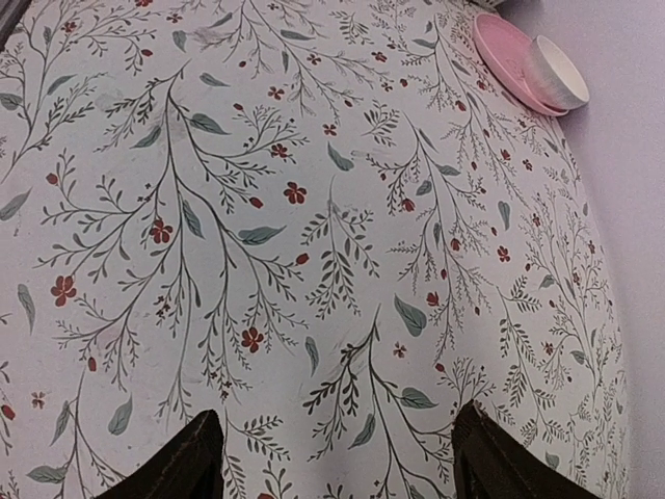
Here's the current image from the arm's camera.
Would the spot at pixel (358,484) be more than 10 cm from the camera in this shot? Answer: Yep.
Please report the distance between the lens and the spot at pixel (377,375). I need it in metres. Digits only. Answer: 0.226
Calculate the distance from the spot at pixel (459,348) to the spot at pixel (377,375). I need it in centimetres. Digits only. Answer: 7.5
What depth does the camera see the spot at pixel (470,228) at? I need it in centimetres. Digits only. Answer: 29.9
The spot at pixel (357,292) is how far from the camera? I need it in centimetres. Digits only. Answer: 24.0
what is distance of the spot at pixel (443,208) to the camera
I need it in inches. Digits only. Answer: 11.6
